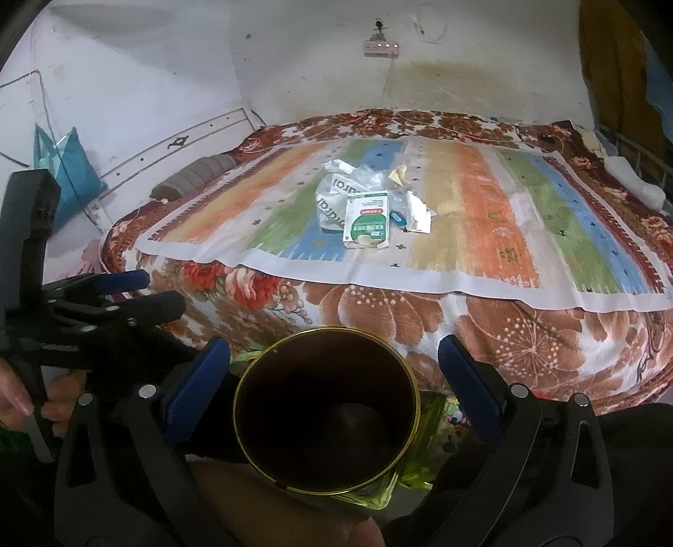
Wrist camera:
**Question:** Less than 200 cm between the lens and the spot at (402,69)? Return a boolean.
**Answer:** True

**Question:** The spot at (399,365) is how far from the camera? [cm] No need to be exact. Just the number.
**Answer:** 32

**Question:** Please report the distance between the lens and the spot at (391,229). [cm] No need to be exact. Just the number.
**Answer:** 46

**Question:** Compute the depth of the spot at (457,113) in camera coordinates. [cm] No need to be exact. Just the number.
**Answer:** 104

